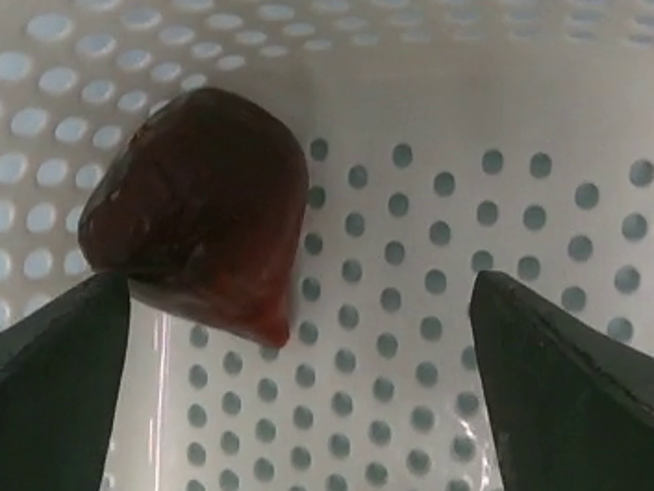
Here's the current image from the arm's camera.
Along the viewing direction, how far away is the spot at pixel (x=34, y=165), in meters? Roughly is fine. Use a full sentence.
Looking through the camera, the spot at pixel (x=34, y=165) is about 0.16 meters away.
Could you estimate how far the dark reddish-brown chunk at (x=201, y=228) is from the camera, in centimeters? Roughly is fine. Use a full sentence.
The z-distance from the camera to the dark reddish-brown chunk at (x=201, y=228) is 16 centimeters.
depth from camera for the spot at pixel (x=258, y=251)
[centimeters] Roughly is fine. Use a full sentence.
Looking through the camera, the spot at pixel (x=258, y=251) is about 16 centimeters away.
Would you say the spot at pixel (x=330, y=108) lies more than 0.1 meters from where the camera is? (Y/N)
Y
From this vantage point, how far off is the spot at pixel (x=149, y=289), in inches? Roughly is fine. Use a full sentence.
The spot at pixel (x=149, y=289) appears at a camera distance of 6 inches.
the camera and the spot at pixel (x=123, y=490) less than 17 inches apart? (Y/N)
Y
